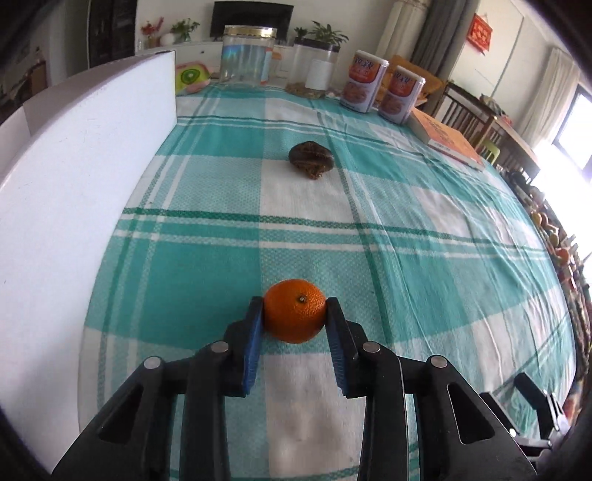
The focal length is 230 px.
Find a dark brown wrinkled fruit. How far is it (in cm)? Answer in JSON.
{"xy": [312, 159], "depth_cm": 19.4}
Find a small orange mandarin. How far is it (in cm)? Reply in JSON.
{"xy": [295, 310], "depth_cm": 10.2}
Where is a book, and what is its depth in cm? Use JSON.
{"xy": [448, 139], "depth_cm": 37.4}
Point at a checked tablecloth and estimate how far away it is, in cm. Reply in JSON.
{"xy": [407, 266], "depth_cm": 17.2}
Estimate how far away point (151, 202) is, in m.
0.158
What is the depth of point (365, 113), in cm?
36.9
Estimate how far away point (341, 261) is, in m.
0.161
